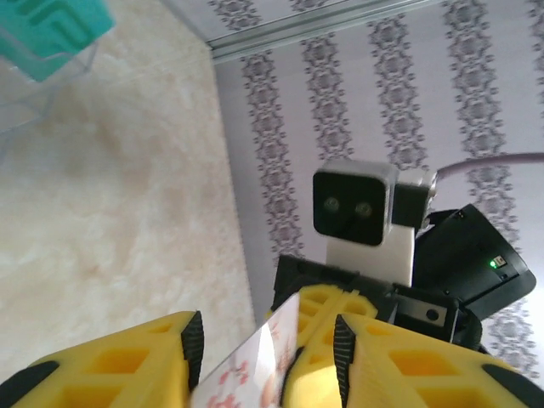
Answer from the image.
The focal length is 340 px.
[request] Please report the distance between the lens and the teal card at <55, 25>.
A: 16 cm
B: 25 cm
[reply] A
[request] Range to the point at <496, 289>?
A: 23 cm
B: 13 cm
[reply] A
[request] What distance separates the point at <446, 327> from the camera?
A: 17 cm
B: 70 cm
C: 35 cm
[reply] A
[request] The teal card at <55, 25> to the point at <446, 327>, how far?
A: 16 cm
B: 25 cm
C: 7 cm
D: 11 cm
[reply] B
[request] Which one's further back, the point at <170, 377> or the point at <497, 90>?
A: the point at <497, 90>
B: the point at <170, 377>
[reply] A
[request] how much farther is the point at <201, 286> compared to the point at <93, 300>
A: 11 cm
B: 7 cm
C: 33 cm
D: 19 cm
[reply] D
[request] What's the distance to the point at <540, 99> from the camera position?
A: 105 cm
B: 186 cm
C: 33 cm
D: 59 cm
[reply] D
